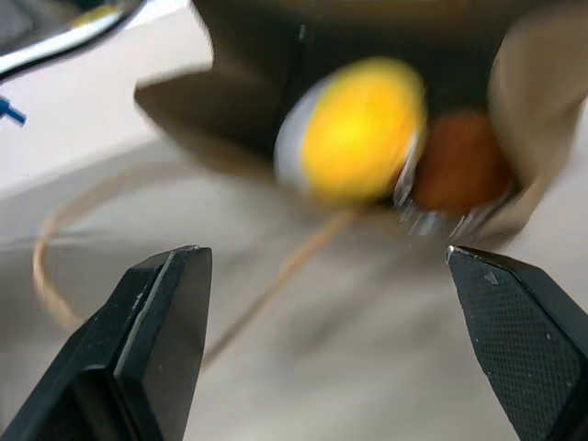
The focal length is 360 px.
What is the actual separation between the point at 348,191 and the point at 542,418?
0.112 metres

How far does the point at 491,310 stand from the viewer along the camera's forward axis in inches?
3.17

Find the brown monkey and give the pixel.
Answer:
[459, 165]

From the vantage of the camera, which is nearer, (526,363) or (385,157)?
(526,363)

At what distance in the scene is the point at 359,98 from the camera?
0.515ft

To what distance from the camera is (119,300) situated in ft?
0.215

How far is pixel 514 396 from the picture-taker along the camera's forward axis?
7.3cm

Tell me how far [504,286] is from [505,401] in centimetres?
2.4

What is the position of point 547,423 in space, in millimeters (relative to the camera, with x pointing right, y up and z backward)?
(45, -36, -63)

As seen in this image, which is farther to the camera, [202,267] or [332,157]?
[332,157]

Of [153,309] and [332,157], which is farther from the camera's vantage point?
[332,157]

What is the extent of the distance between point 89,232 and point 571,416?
0.925 feet

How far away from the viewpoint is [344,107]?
0.158 meters

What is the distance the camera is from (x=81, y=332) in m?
0.061

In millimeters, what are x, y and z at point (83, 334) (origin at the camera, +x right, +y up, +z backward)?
(-34, -19, -60)

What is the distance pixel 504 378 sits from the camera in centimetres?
7.5

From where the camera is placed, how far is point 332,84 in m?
0.173
